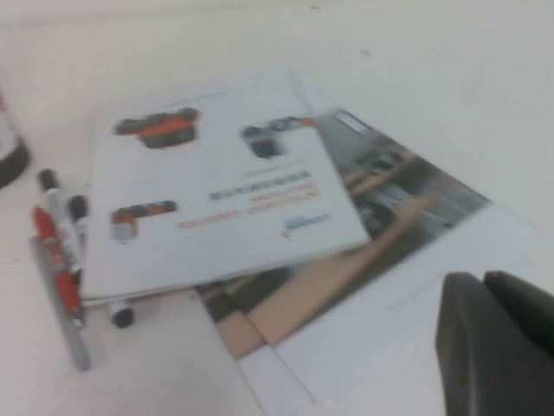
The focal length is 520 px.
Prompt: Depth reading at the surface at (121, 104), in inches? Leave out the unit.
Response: 23.7

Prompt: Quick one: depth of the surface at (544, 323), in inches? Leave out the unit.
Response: 3.6

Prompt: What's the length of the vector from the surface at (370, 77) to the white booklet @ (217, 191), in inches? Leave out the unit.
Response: 9.3

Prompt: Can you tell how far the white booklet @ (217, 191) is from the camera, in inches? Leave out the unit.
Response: 18.7

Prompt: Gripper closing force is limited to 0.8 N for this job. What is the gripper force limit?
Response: The gripper closing force limit is 0.8 N.

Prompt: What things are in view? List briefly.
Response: Two booklets or brochures, several pens or markers, a dark gripper part, a partly visible white and black object

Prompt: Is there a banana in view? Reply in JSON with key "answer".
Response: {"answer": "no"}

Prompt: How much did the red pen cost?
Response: I can't tell the red pen's price from a photo.

